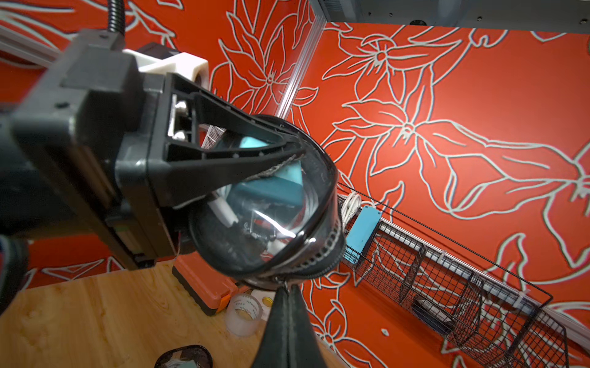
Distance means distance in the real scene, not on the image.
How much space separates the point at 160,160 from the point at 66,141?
27 millimetres

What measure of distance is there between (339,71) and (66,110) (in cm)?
79.4

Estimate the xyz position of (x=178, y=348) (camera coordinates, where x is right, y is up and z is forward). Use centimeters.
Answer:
(-22.2, -32.0, 41.6)

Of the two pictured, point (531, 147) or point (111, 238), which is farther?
point (531, 147)

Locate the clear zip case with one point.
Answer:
[271,223]

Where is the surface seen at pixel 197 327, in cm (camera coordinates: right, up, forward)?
(-22.2, -33.7, 50.2)

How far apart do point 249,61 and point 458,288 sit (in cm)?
81.6

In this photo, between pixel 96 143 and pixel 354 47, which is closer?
pixel 96 143

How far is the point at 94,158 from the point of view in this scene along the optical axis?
0.247 ft

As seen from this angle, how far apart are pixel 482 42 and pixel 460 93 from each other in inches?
4.94

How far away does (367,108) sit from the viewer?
2.207 ft

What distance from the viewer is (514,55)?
1.636 feet

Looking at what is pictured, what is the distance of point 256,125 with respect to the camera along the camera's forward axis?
0.14 meters

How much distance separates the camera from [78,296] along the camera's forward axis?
0.45 metres

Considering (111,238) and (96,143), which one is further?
(111,238)

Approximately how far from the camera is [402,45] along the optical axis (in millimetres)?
634

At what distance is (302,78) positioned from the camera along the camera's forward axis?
0.82m

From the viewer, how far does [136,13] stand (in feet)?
1.33
